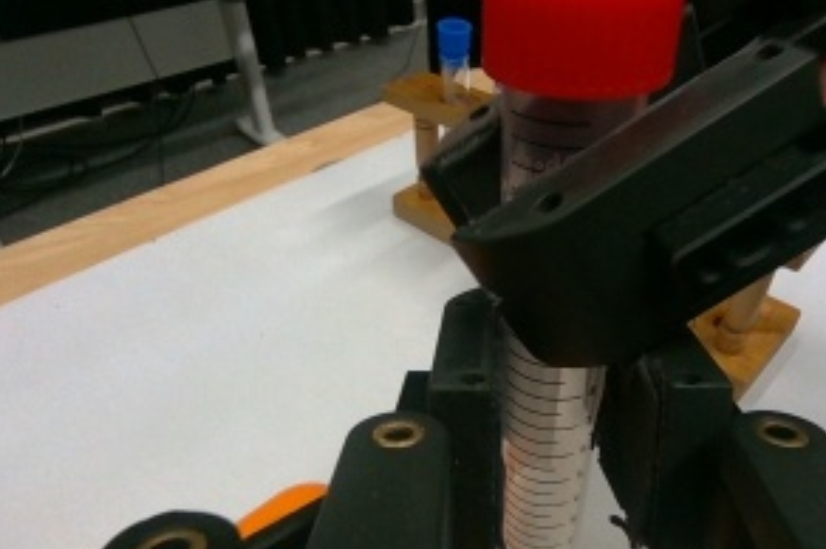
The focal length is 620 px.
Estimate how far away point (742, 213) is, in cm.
6.5
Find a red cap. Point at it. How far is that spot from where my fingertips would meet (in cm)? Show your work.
Where the fingertips would meet: pixel (547, 359), depth ≈ 11.4 cm
Red cap: pixel (581, 32), depth ≈ 6.0 cm
Ahead = object depth − fingertip depth = 6.0 − 11.4 = -5.4 cm
Right of the fingertips ≈ -0.1 cm
Down from the fingertips ≈ -3.5 cm
Straight-line distance = √(ahead² + right² + down²) = √((-5.4)² + (-0.1)² + (-3.5)²) = 6.4 cm
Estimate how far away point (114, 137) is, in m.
1.829
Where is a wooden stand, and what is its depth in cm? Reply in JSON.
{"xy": [414, 94], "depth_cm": 34.0}
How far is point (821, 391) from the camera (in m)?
0.293
